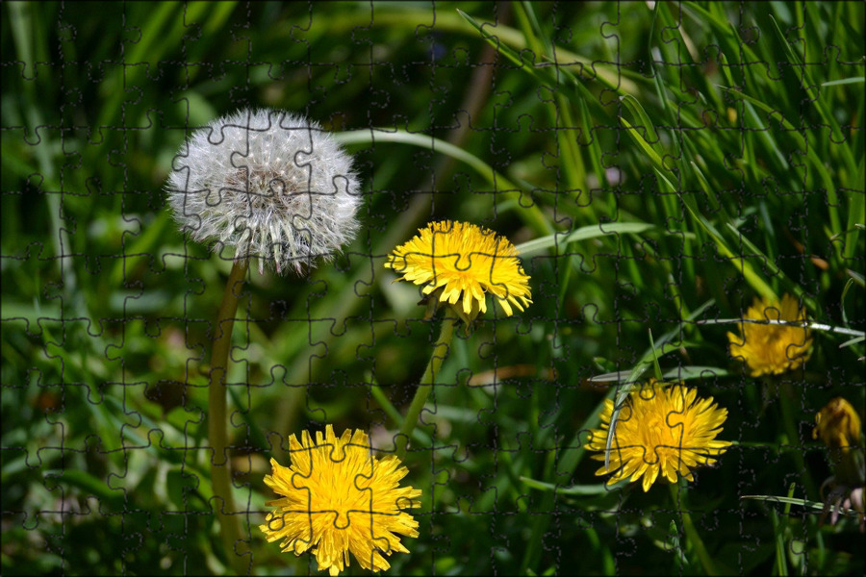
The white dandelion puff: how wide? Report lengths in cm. 4.6
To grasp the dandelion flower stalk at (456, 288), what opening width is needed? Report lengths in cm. 3.5
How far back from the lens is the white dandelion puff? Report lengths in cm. 31.2
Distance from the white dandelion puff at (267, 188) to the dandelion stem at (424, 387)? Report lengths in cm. 6.2
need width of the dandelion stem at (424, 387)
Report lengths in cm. 0.3
